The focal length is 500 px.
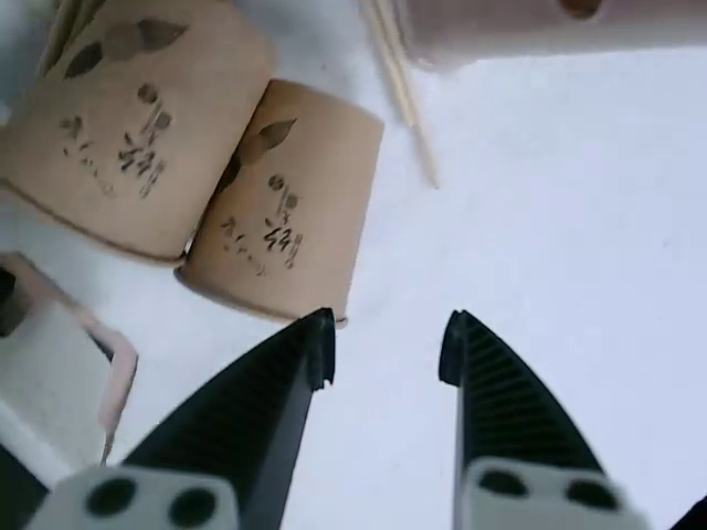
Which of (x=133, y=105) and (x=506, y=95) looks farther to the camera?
(x=506, y=95)

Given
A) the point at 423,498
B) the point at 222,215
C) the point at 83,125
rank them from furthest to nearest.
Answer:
the point at 423,498 → the point at 222,215 → the point at 83,125

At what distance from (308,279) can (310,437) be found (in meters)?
0.148

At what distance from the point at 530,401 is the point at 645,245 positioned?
27.8 cm

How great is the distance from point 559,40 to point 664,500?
435 millimetres

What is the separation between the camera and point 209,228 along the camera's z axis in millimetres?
176

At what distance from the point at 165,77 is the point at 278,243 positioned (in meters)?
0.061

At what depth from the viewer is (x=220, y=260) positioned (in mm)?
172

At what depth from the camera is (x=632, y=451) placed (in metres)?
0.390

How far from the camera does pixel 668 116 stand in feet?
0.996

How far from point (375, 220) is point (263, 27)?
104 millimetres

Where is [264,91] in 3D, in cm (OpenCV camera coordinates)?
(-3.7, -6.4, 18.2)

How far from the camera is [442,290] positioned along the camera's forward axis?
289 millimetres

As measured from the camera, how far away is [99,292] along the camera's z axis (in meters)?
0.228

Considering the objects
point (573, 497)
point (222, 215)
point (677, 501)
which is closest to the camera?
point (573, 497)

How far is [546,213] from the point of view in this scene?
0.972 ft

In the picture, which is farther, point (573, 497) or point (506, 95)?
point (506, 95)

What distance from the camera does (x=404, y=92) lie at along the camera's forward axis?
247 mm

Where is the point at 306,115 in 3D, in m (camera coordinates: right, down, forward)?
(-0.021, -0.054, 0.178)

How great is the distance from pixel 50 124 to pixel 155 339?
0.131 meters

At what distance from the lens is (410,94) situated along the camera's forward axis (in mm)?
248

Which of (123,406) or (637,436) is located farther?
(637,436)

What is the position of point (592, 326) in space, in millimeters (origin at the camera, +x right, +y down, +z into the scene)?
(152, 41, 335)
